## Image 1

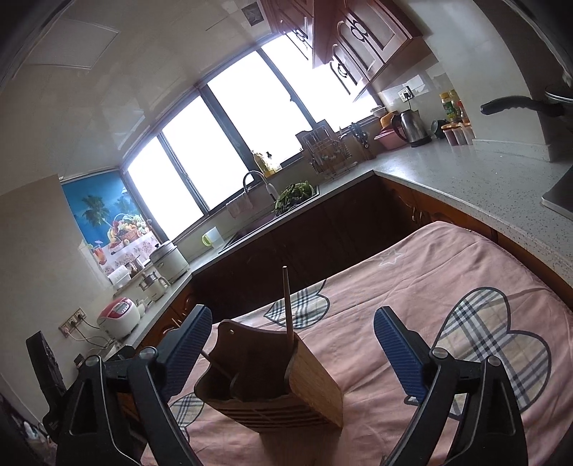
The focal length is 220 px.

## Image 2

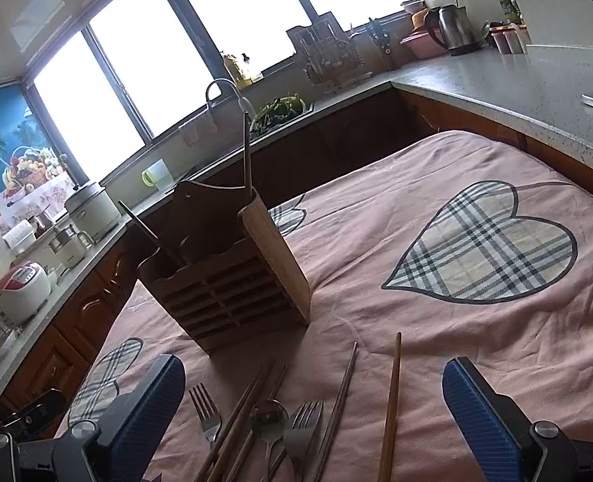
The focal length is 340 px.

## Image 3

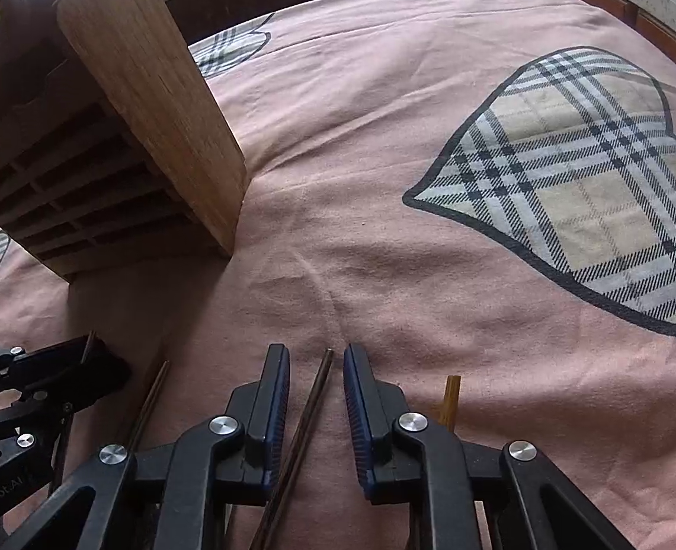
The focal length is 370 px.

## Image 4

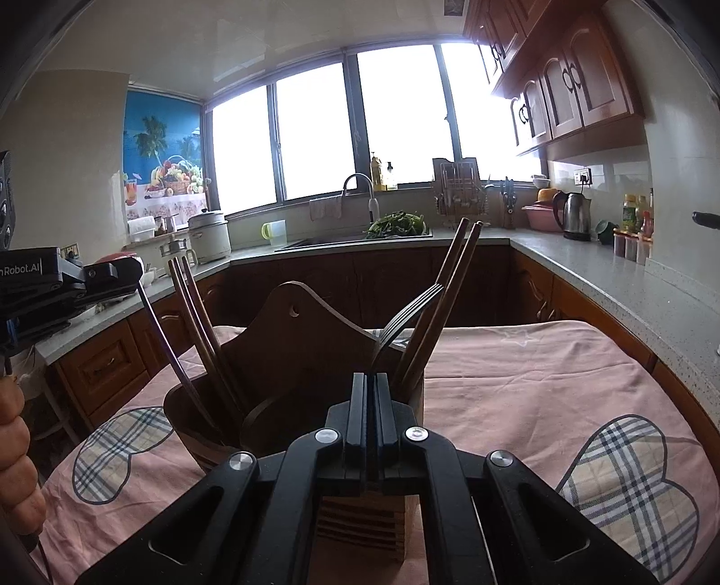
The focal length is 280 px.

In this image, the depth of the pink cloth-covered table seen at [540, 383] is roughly 0.292 m.
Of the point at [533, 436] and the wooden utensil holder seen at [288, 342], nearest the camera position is the wooden utensil holder seen at [288, 342].
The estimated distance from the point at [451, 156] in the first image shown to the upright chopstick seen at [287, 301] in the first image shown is 0.842 m.
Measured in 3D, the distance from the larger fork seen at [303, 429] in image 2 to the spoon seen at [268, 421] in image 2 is 0.029 m.
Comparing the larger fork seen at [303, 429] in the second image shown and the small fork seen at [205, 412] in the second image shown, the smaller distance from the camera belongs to the larger fork.
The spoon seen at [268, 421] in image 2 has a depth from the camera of 0.246 m.
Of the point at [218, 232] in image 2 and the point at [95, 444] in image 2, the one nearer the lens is the point at [95, 444] in image 2.
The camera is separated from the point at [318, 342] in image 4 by 0.153 m.
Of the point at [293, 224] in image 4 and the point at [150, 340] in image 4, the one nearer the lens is the point at [150, 340] in image 4.
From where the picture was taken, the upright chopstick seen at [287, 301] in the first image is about 0.207 m away.
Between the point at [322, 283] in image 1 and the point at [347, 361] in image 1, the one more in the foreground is the point at [347, 361] in image 1.
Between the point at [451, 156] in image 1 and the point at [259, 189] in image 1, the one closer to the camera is the point at [451, 156] in image 1.
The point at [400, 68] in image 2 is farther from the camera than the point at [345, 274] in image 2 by 1.071 m.
